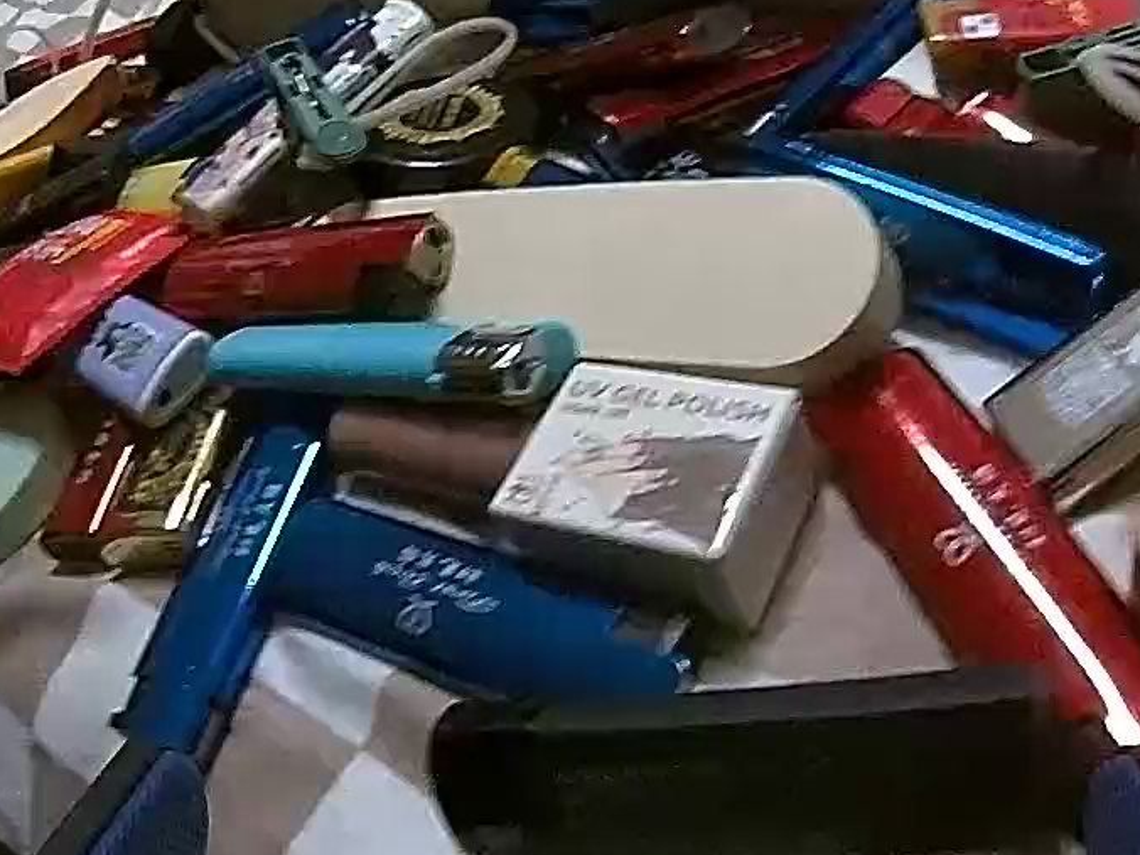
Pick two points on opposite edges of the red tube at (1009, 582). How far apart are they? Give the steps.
Actual size ≈ 2.3 cm
Opposite edges: (937, 637), (1071, 537)
Size in pixels = √((1071 - 937)² + (637 - 537)²) = 167 px
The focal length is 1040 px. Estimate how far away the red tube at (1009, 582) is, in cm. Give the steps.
Depth = focal length · actual size / size in pixels = 1040 · 2.3 / 167 = 14.3 cm
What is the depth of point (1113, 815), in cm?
9.9
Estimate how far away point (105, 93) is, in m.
0.332
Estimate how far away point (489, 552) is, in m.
0.159
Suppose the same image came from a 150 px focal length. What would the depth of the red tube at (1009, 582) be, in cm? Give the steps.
Depth = focal length · actual size / size in pixels = 150 · 2.3 / 167 = 2.1 cm
